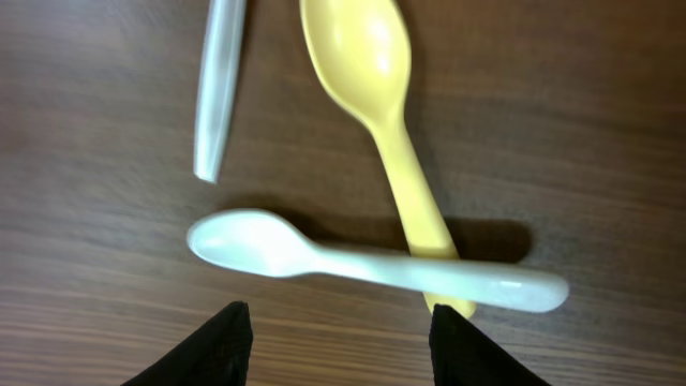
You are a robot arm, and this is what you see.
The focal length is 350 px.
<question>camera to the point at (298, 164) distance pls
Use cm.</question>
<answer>roughly 14.5 cm</answer>
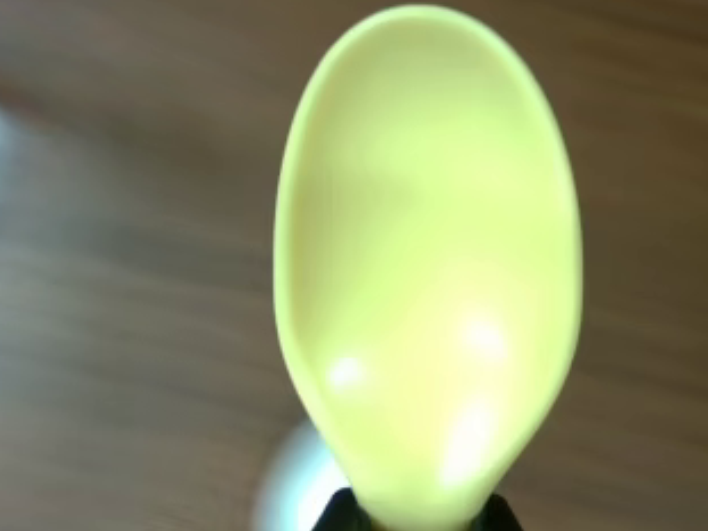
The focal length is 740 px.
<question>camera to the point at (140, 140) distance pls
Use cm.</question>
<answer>roughly 27.3 cm</answer>
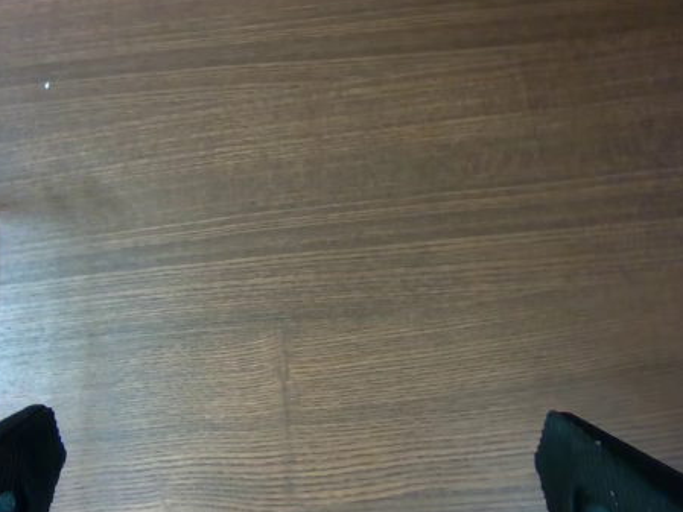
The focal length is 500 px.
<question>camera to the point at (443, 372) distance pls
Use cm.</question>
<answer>roughly 29.3 cm</answer>
